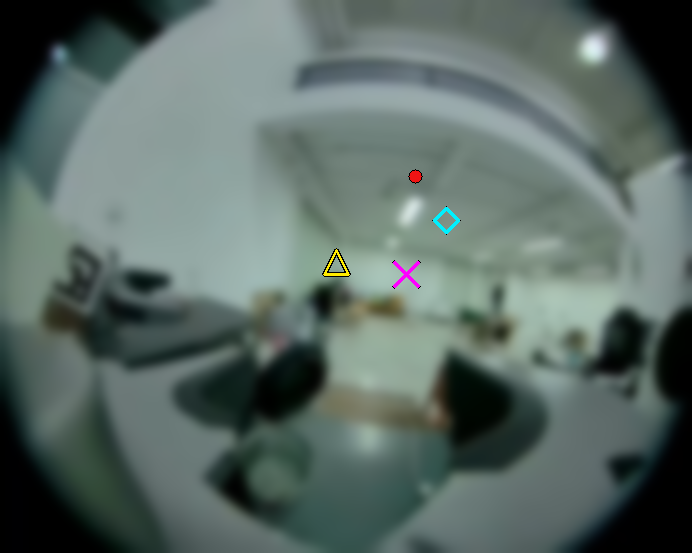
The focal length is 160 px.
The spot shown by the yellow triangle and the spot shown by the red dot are 12.3 feet apart.
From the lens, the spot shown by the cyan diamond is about 10.3 feet away.
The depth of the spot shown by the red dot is 6.6 feet.
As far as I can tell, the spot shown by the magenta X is 17.5 feet from the camera.
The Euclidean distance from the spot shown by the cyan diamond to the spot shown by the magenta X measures 8.3 feet.
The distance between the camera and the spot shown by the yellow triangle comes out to 17.7 feet.
